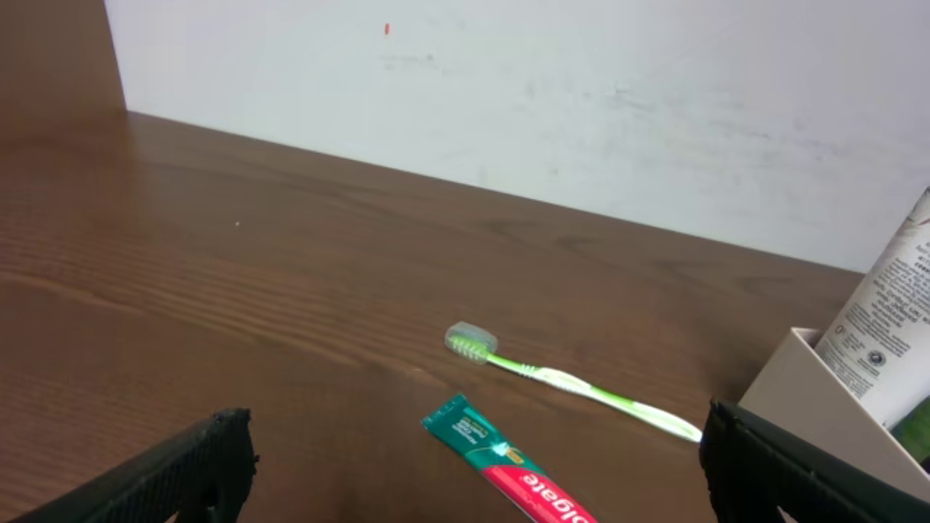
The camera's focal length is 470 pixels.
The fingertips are 168mm off the table.
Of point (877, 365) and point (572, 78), point (572, 78) is higher.
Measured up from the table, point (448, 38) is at 173mm.
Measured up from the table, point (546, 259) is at 0mm.
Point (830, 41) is 244mm above the table.
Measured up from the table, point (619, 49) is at 197mm.
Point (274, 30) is 143mm above the table.
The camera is 246mm above the table.
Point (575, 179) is 39mm above the table.
